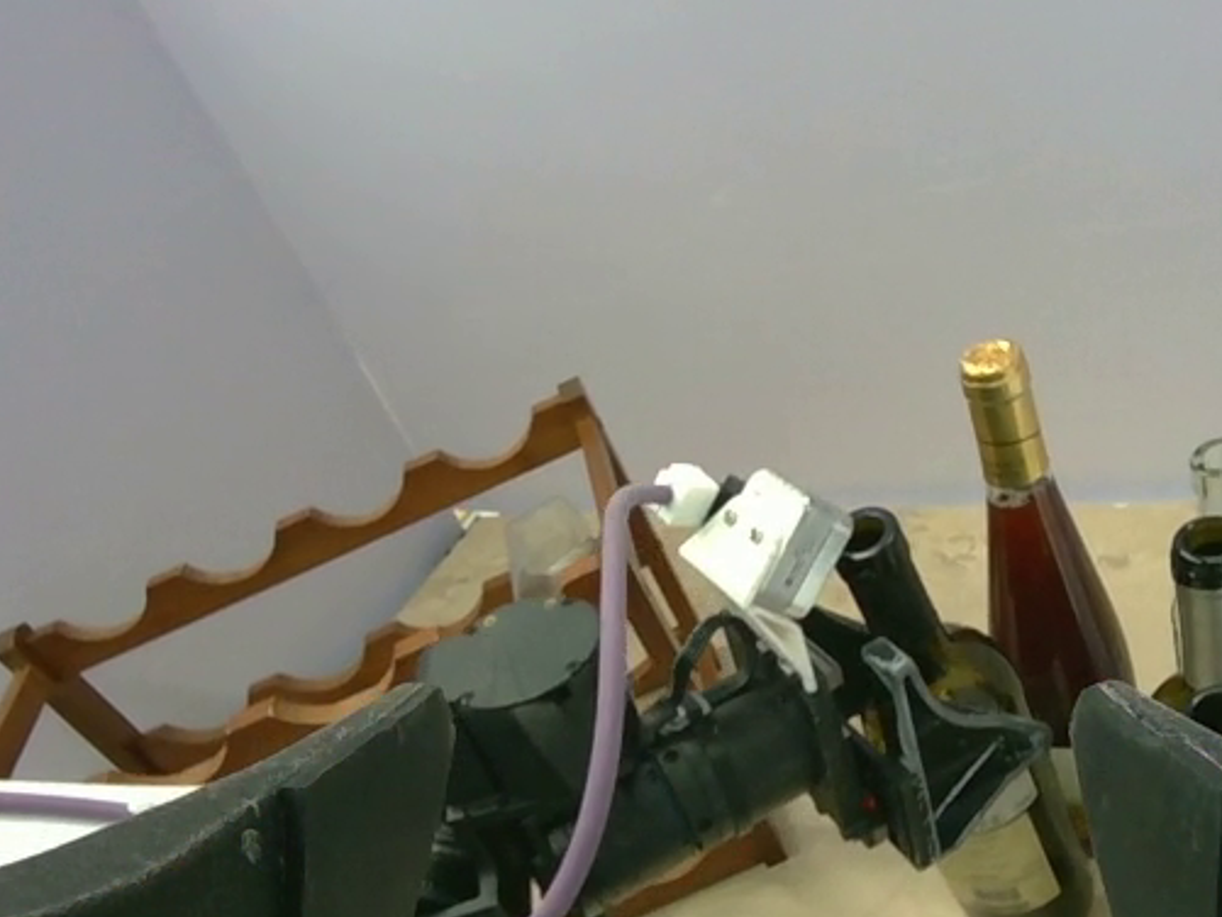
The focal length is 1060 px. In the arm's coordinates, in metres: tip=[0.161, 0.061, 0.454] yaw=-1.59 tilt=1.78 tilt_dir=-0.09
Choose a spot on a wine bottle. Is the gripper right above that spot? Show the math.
Wine bottle: at (1057, 627)
Going straight down, the gripper lands: below the picture
Error right in the picture ≈ 0.059 m
Error up in the picture ≈ 0.290 m
Picture right, in the arm's axes = (cos(yaw), sin(yaw)) = (cos(-1.59), sin(-1.59)) = (-0.019, -1.000)
Picture up, in the arm's axes = (-sin(yaw), cos(yaw)) = (1.000, -0.019)
Move = error right × picture right + error up × picture up = 0.059 × (-0.019, -1.000) + 0.290 × (1.000, -0.019) = (0.289, -0.065) m
Target = tip + move = (0.161, 0.061) + (0.289, -0.065) = (0.450, -0.004) m
Distance to move = √(0.289² + (-0.065)²) = 0.296 m
Lined up (within 0.02 m)? 0.296 ≥ 0.02, so no
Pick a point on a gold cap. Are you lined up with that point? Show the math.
Gold cap: at (991, 364)
Going straight down, the gripper lands: below the picture
Error right in the picture ≈ 0.058 m
Error up in the picture ≈ 0.303 m
Picture right, in the arm's axes = (cos(yaw), sin(yaw)) = (cos(-1.59), sin(-1.59)) = (-0.019, -1.000)
Picture up, in the arm's axes = (-sin(yaw), cos(yaw)) = (1.000, -0.019)
Move = error right × picture right + error up × picture up = 0.058 × (-0.019, -1.000) + 0.303 × (1.000, -0.019) = (0.302, -0.064) m
Target = tip + move = (0.161, 0.061) + (0.302, -0.064) = (0.463, -0.003) m
Distance to move = √(0.302² + (-0.064)²) = 0.309 m
Lined up (within 0.02 m)? 0.309 ≥ 0.02, so no
